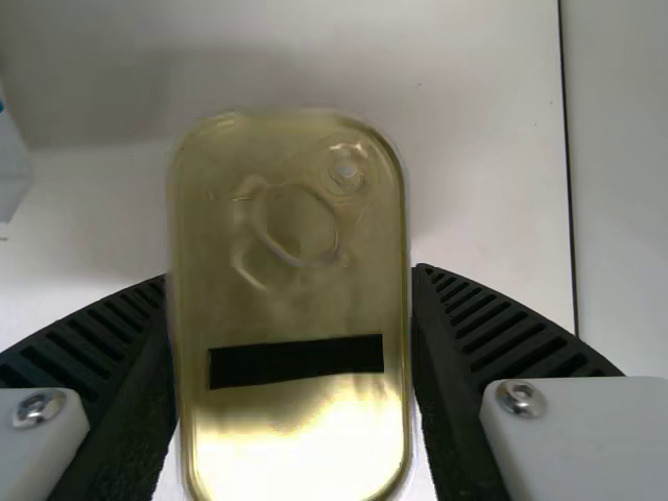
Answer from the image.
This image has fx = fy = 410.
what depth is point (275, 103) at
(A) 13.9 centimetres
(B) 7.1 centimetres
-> A
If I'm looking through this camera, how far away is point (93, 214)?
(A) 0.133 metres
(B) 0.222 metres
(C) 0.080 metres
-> A
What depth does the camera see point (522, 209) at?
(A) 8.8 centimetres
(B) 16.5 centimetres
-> B
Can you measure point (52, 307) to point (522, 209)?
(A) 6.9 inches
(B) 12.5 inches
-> A
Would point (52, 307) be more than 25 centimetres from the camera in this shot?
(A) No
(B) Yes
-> A
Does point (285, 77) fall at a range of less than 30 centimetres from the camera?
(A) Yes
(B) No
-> A
